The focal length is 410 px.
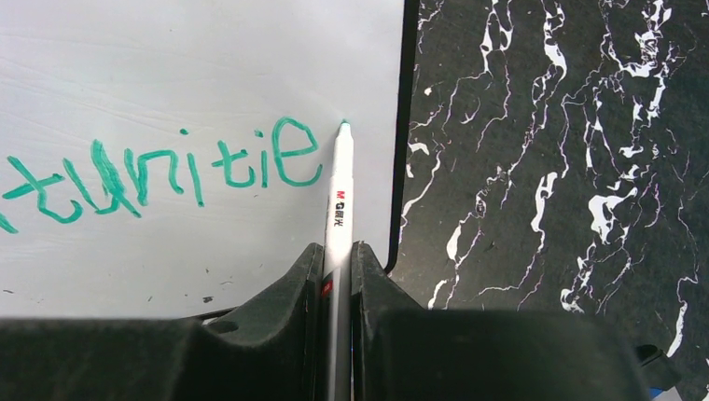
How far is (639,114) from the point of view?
1.128 ft

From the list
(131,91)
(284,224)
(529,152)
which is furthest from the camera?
(529,152)

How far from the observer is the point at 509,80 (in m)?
0.333

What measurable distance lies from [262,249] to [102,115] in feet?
0.329

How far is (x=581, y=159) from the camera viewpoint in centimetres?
32.9

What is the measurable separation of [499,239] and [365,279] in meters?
0.230

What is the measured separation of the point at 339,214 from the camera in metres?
0.145

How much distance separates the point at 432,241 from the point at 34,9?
0.252 metres

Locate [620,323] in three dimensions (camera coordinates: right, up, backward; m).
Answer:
(0.208, -0.096, -0.309)

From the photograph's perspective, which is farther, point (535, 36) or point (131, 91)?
point (535, 36)

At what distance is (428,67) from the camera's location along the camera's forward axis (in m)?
0.325

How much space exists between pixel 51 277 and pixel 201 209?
0.280ft

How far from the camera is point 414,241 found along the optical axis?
0.299 metres

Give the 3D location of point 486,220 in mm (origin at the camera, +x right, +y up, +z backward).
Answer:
(101, -15, -309)

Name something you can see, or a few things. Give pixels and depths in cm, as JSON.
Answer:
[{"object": "white marker", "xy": [339, 196], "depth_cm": 15.0}]

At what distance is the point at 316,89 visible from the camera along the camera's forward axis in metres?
0.157

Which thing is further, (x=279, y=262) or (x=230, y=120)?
(x=279, y=262)

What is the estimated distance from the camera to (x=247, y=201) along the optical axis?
0.191 meters
